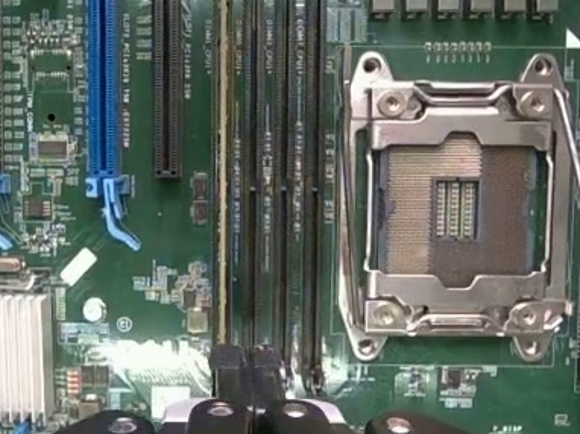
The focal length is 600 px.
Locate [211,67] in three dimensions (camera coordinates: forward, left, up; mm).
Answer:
(194, 26, 49)

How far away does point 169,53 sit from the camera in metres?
0.191

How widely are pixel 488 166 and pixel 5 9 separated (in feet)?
0.554

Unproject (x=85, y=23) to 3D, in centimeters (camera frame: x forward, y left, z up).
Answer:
(18.9, 6.8, 6.4)

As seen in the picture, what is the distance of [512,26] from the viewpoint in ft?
0.665

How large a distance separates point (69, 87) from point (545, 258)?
6.59 inches

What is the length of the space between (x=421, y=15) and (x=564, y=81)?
0.052m

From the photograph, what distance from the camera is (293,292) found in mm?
204

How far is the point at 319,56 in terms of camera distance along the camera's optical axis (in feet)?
0.641

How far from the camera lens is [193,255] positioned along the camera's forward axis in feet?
0.661

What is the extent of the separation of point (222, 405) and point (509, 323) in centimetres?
12.8

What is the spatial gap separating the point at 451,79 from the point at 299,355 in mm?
105

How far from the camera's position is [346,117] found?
0.640ft

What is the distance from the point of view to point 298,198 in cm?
20.1

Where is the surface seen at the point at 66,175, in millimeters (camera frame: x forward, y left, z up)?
(194, 75, 14)

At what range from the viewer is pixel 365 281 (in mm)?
205

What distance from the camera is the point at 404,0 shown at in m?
0.194

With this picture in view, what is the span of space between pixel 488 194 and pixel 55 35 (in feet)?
0.502
